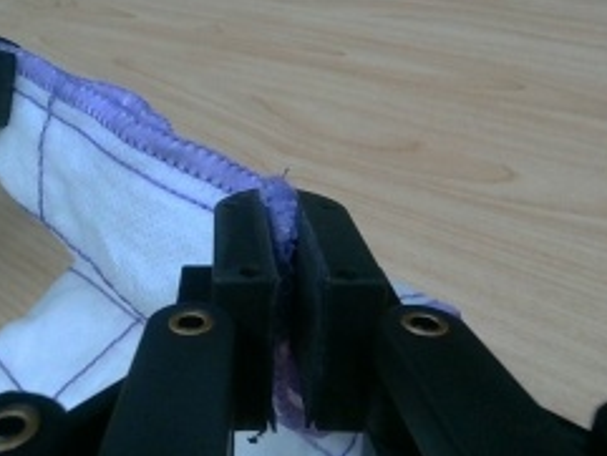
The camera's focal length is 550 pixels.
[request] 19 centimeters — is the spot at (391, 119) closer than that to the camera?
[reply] No
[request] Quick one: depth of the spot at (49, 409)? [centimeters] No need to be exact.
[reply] 6 centimeters or so.
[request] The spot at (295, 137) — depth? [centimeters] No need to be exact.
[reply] Roughly 28 centimeters from the viewpoint.
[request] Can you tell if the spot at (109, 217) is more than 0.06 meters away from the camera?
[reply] Yes
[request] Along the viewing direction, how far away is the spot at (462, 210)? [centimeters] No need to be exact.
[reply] I'd estimate 23 centimeters.
